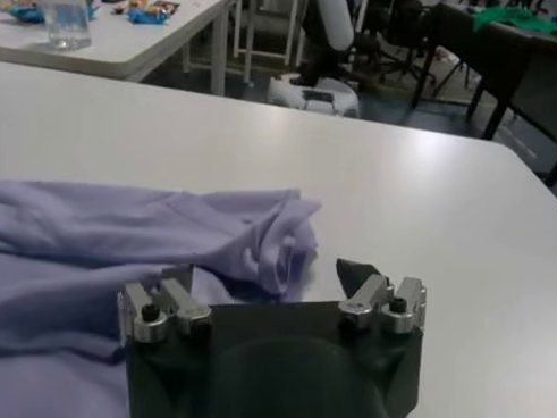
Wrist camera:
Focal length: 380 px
Checking: how far is the point at 200,123 from my camera right now, in millimeters? Just the number.
470
Checking: how far is the point at 448,123 from my camera right now, in millimeters? Just the number.
2879
Checking: how far is the point at 545,148 from my camera right now, in millimeters? Just the number.
2655
Checking: how far is the point at 31,272 from my camera right now, in millimeters? Just the number.
249
